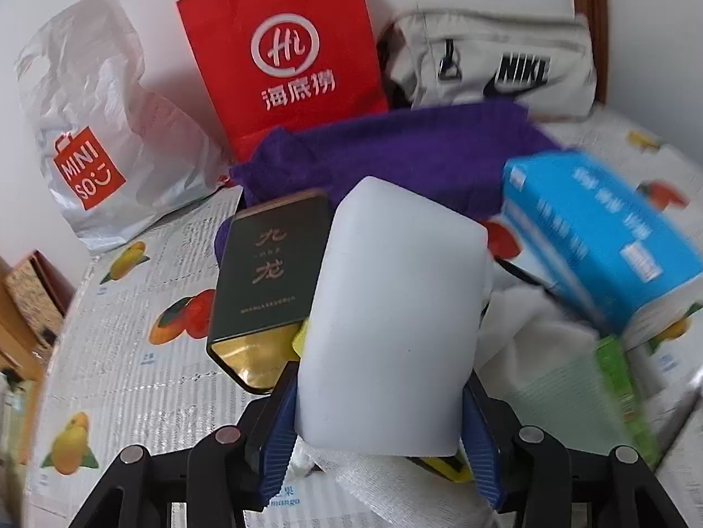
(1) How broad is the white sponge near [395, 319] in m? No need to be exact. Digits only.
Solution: 0.05
